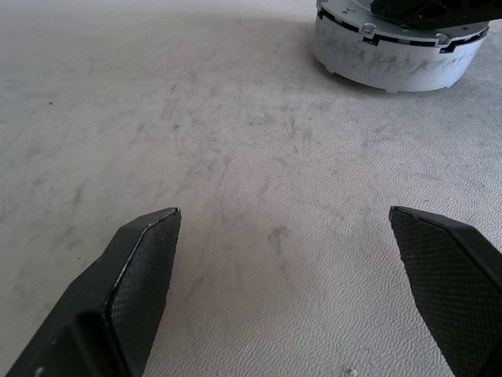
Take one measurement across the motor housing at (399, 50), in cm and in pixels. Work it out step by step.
True size ≈ 8.3 cm
Opposite edges: (315, 34), (469, 63)
Size in the image = sqrt((469 - 315)^2 + (63 - 34)^2) = 157 px
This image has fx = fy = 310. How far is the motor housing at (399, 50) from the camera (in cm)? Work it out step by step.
Distance = focal length * true size / size in the image = 310 * 8.3 / 157 = 16.4 cm
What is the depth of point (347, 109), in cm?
16.0
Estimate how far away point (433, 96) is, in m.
0.17
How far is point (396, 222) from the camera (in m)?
0.10
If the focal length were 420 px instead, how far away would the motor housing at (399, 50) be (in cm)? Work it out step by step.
Distance = focal length * true size / size in the image = 420 * 8.3 / 157 = 22.2 cm
